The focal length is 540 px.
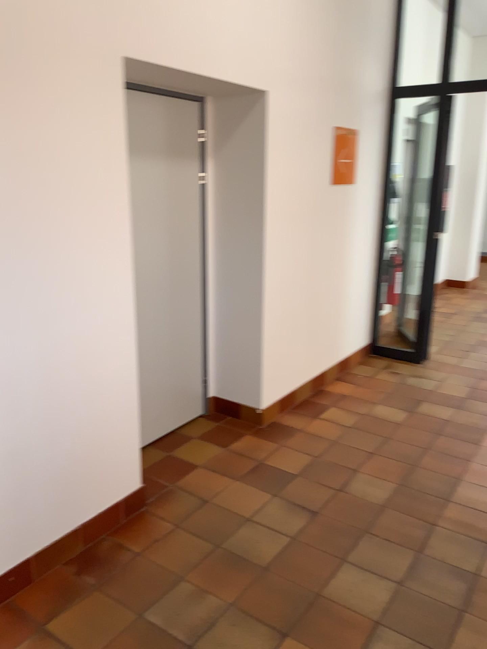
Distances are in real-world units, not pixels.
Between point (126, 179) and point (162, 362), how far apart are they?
3.75ft

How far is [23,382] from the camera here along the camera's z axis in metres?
2.06

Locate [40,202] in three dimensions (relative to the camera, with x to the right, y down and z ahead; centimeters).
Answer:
(-75, -43, 200)

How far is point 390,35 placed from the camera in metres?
4.44

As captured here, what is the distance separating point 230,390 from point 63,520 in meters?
1.60

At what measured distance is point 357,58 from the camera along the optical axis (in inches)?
158

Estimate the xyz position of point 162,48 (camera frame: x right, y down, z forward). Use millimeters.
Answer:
(-354, -1189, 2375)

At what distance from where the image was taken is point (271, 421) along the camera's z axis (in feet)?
12.1

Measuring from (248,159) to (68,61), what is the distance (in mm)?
1444

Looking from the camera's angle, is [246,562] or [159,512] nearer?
[246,562]

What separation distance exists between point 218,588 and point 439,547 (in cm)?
102

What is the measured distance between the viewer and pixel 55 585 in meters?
2.18

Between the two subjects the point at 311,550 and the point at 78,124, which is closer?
the point at 78,124

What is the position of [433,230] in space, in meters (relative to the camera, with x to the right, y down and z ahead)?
(1.67, -0.76, 4.70)

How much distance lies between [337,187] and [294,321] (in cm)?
109

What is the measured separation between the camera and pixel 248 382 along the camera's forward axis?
365 centimetres

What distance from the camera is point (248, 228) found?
3.38m

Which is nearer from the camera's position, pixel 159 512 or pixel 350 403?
pixel 159 512

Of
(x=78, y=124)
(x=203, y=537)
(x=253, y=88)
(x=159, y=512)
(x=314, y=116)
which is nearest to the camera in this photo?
(x=78, y=124)

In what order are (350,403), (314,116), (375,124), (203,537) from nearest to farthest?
(203,537)
(314,116)
(350,403)
(375,124)

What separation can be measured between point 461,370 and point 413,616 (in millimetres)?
2982

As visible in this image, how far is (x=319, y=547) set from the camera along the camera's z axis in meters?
2.43

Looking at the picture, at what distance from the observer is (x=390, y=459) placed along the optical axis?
3205 millimetres
